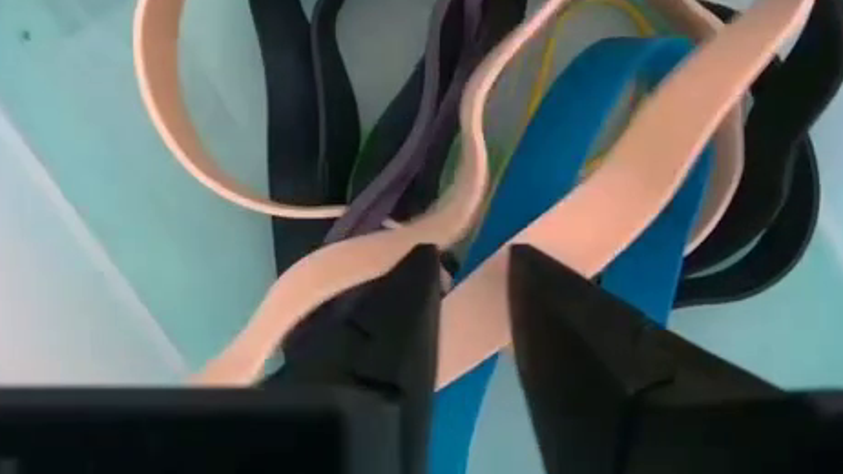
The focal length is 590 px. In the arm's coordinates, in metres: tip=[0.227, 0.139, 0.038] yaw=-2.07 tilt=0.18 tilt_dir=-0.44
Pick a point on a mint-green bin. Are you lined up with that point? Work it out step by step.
Mint-green bin: pixel (42, 263)
Where the gripper would land: (470, 266)
Offset right in the picture ≈ -0.110 m
Offset up in the picture ≈ -0.016 m
Picture right, in the arm's axes = (cos(yaw), sin(yaw)) = (cos(-2.07), sin(-2.07)) = (-0.479, -0.878)
Picture up, in the arm's axes = (-sin(yaw), cos(yaw)) = (0.878, -0.479)
Move = offset right · picture right + offset up · picture up = -0.110 · (-0.479, -0.878) + (-0.016) · (0.878, -0.479) = (0.039, 0.104) m
New position = tip + move = (0.227, 0.139) + (0.039, 0.104) = (0.266, 0.243) m
Distance to move = √(0.039² + 0.104²) = 0.111 m
Lined up (within 0.02 m)? 0.111 ≥ 0.02, so no
